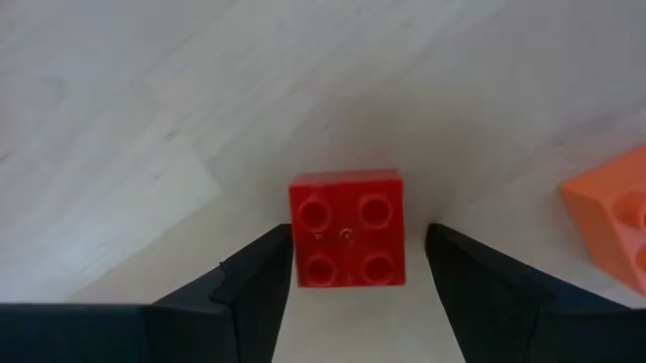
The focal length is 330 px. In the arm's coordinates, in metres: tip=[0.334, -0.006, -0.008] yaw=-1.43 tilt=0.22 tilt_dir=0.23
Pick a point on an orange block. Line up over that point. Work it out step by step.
Orange block: at (613, 227)
Spot straight below the gripper: (356, 242)
Gap right in the image: about 0.068 m
Gap up in the image: about 0.011 m
Image right, in the arm's axes = (cos(yaw), sin(yaw)) = (cos(-1.43), sin(-1.43)) = (0.140, -0.990)
Image up, in the arm's axes = (-sin(yaw), cos(yaw)) = (0.990, 0.140)
Move = gap right * image right + gap up * image up = 0.068 * (0.140, -0.990) + 0.011 * (0.990, 0.140) = (0.020, -0.066) m
Target = tip + move = (0.334, -0.006) + (0.020, -0.066) = (0.354, -0.072) m
Distance to move = sqrt(0.020^2 + (-0.066)^2) = 0.069 m
Lined up before moving (within 0.02 m)? 0.069 >= 0.02, so no
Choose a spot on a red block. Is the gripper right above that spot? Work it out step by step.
Red block: at (348, 229)
Spot straight below the gripper: (356, 242)
Gap right in the image: about -0.004 m
Gap up in the image: about 0.010 m
Image right, in the arm's axes = (cos(yaw), sin(yaw)) = (cos(-1.43), sin(-1.43)) = (0.140, -0.990)
Image up, in the arm's axes = (-sin(yaw), cos(yaw)) = (0.990, 0.140)
Move = gap right * image right + gap up * image up = -0.004 * (0.140, -0.990) + 0.010 * (0.990, 0.140) = (0.009, 0.005) m
Target = tip + move = (0.334, -0.006) + (0.009, 0.005) = (0.343, -0.001) m
Distance to move = sqrt(0.009^2 + 0.005^2) = 0.010 m
Lined up (within 0.02 m)? 0.010 < 0.02, so yes
